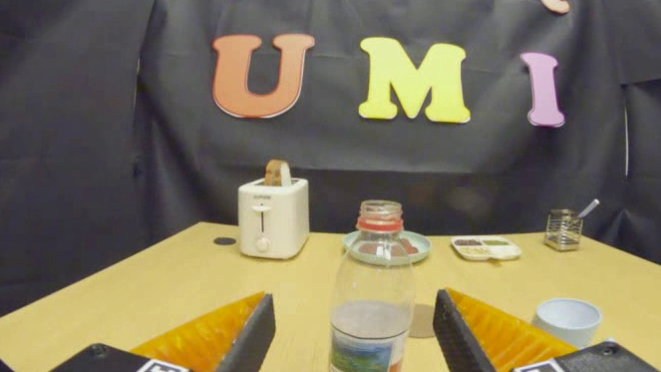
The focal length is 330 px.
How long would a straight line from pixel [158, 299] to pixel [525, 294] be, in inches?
23.1 inches.

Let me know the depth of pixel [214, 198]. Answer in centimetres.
97.5 centimetres.

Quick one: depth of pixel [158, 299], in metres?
0.441 metres.

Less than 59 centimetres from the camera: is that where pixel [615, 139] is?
No.

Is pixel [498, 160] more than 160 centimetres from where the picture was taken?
No.

